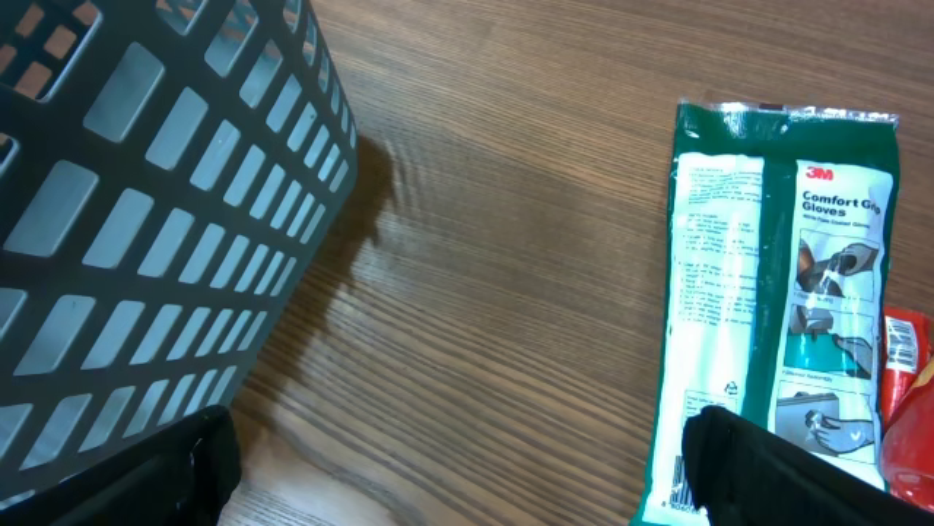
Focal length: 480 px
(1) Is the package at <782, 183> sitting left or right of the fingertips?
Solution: right
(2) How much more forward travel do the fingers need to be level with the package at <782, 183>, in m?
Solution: 0.223 m
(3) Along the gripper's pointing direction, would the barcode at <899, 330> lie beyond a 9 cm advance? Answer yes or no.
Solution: yes
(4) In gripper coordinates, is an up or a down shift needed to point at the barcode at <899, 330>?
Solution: down
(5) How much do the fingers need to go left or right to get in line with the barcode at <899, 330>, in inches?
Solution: 10.3 in right
